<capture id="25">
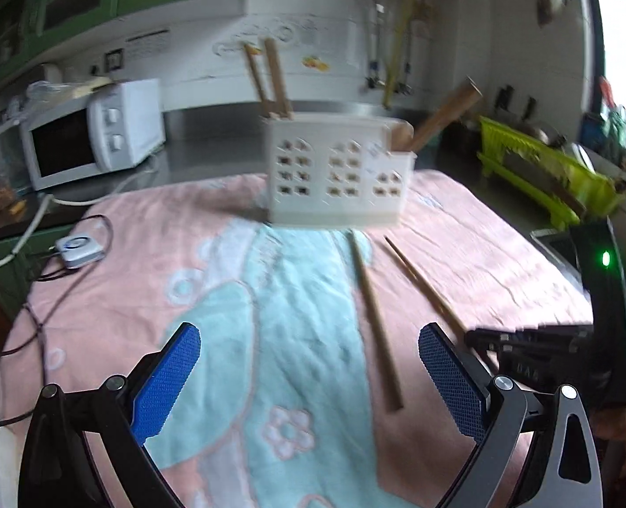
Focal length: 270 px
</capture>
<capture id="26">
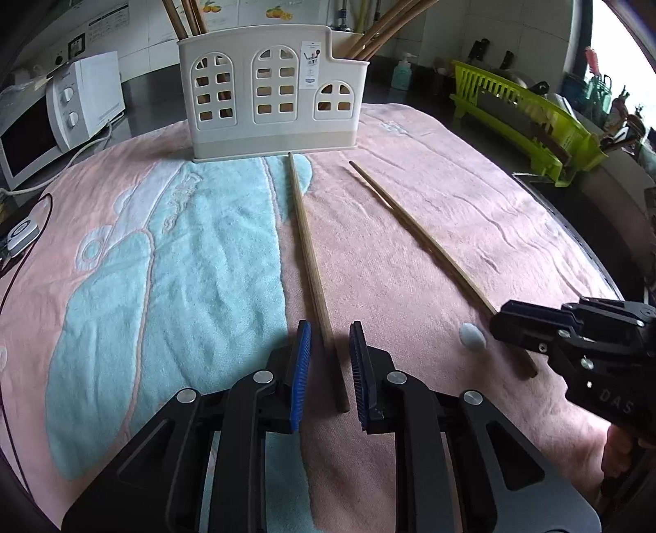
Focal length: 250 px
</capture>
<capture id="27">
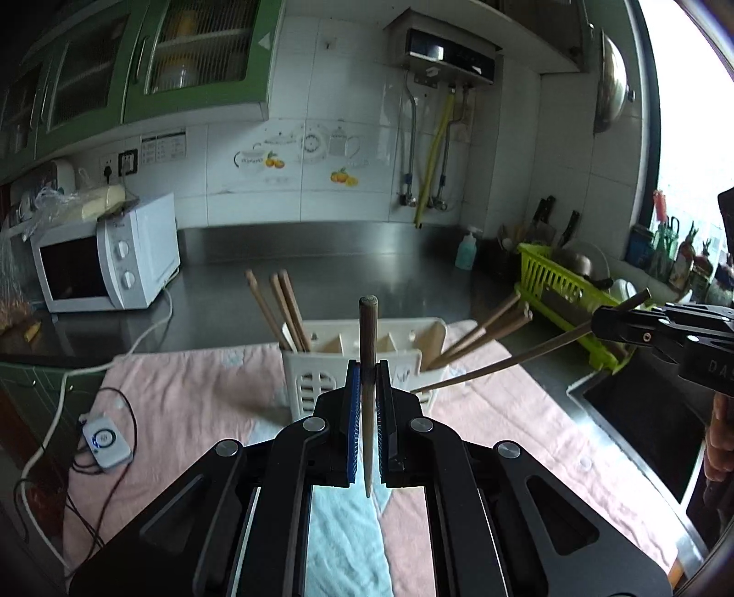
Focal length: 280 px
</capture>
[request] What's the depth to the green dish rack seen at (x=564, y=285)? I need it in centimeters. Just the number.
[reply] 60.3
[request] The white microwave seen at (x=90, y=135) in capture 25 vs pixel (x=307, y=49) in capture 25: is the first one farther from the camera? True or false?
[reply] False.
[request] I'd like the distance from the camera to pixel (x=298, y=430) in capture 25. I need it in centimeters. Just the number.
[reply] 15.9
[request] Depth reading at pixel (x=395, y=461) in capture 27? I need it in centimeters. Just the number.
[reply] 6.9
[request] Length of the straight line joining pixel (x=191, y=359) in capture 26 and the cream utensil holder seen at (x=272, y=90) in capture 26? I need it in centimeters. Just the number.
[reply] 23.5
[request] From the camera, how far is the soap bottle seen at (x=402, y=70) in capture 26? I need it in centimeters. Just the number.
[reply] 70.8
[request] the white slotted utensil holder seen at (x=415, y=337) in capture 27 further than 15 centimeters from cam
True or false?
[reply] True.
